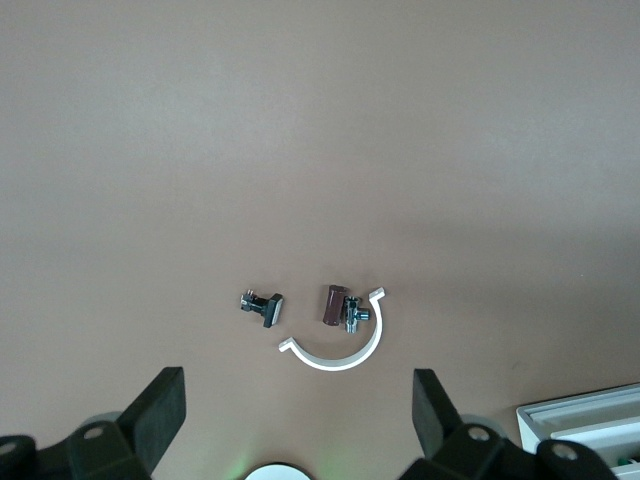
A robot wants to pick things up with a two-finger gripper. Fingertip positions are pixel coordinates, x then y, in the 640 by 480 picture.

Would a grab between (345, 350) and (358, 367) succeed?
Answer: Yes

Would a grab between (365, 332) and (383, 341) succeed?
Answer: Yes

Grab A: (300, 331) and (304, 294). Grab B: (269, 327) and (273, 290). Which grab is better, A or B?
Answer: B

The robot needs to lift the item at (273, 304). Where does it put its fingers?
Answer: [[261, 326], [262, 292]]

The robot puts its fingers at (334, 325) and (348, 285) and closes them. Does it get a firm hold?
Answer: Yes

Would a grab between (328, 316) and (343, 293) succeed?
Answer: No

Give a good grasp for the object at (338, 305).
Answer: [[336, 332], [361, 290]]

